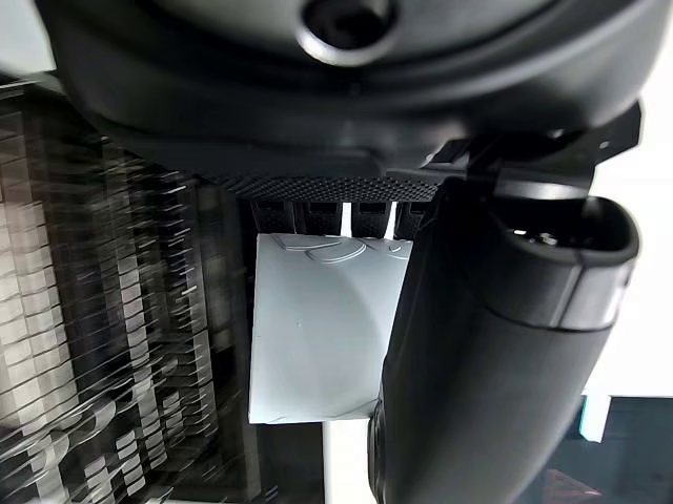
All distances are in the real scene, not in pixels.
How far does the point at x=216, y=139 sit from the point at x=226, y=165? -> 1 cm.
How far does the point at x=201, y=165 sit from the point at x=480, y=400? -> 7 cm.
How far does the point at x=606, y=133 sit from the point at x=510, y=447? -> 6 cm.
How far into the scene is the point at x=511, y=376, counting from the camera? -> 6 cm.
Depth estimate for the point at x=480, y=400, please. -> 6 cm.
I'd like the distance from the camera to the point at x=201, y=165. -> 6 cm.
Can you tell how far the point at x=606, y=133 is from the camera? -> 5 cm.
